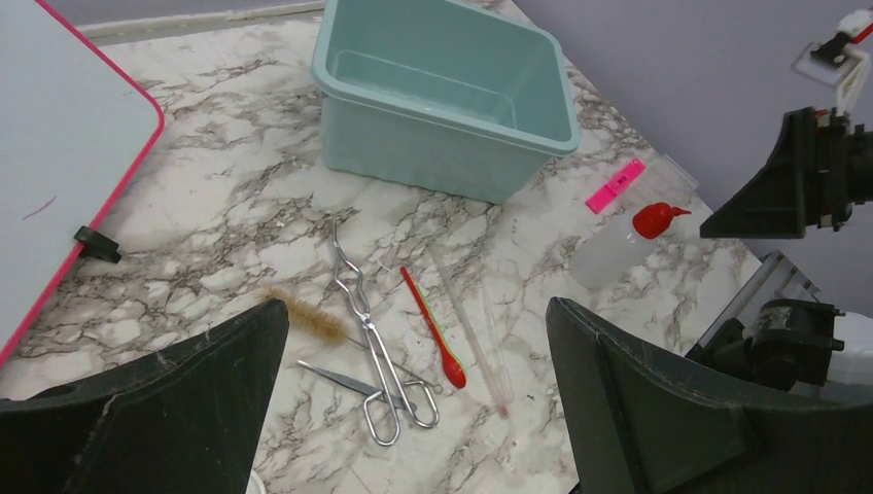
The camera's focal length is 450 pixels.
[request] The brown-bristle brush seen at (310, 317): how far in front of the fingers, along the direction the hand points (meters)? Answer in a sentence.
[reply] Along the tool axis, the brown-bristle brush seen at (310, 317) sits beyond the tool tip by 0.146 meters.
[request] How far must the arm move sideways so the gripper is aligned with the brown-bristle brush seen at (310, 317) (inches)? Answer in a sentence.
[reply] To be in line with the brown-bristle brush seen at (310, 317), the fingertips should slide 4.6 inches left.
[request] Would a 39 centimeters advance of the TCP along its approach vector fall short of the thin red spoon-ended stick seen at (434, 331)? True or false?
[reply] false
